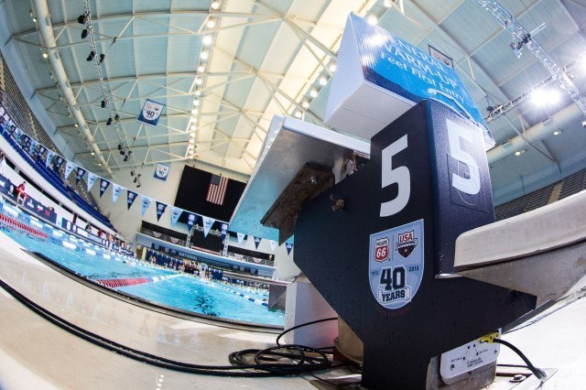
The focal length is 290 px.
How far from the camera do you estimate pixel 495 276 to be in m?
0.63

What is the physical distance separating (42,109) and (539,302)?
62.6ft

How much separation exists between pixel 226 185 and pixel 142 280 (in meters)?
16.1

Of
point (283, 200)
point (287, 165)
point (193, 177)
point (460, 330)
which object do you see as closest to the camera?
point (460, 330)

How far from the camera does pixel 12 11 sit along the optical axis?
31.5ft

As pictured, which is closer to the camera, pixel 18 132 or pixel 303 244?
pixel 303 244

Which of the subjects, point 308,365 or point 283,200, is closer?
point 308,365

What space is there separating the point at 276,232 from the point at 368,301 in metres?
1.78

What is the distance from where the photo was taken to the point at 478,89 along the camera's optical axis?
10016mm

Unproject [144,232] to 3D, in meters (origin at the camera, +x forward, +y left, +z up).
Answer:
(24.39, 12.40, -3.17)

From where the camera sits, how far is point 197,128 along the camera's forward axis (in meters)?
17.2

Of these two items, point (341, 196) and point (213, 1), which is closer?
point (341, 196)

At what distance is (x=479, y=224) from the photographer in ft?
3.34

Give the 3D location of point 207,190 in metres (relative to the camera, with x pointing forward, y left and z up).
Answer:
(23.95, 7.01, 0.34)

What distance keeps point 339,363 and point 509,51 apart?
11242mm

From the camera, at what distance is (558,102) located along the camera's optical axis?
9555 millimetres

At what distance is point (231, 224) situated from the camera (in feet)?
9.20

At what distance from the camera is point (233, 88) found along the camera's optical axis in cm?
1480

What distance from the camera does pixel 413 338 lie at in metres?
0.91

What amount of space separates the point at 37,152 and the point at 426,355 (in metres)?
16.4

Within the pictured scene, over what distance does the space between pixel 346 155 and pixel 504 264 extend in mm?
1086

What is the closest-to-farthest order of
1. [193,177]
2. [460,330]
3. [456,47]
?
[460,330] → [456,47] → [193,177]

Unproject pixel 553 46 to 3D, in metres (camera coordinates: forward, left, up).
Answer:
(8.70, -7.75, 4.42)
